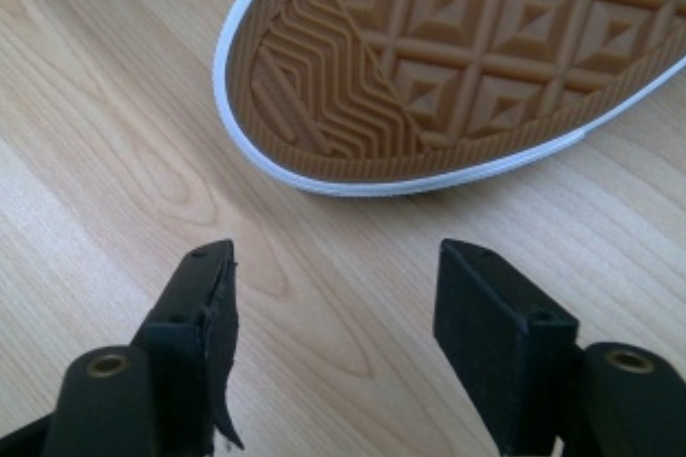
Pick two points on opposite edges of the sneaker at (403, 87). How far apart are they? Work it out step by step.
Actual span ≈ 12.6 cm
Edge pixels: (215, 87), (656, 87)
Span in the image = 656 − 215 = 441 px
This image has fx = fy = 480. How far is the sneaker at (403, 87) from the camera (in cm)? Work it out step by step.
Distance = focal length × actual span / span in the image = 480 × 12.6 / 441 = 13.7 cm
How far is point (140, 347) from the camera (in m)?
0.07
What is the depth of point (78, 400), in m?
0.06
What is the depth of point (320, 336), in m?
0.16
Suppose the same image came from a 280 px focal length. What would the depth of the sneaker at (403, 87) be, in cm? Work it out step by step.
Distance = focal length × actual span / span in the image = 280 × 12.6 / 441 = 8.0 cm
